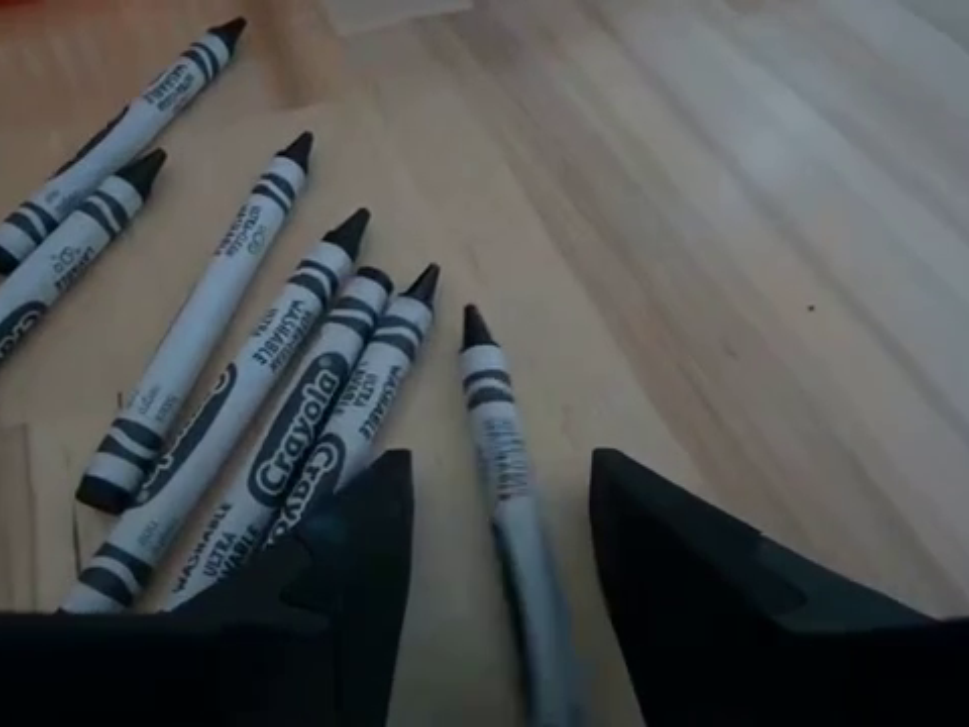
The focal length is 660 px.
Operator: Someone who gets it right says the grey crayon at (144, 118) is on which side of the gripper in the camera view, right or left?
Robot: Left.
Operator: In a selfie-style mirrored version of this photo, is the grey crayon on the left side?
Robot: No.
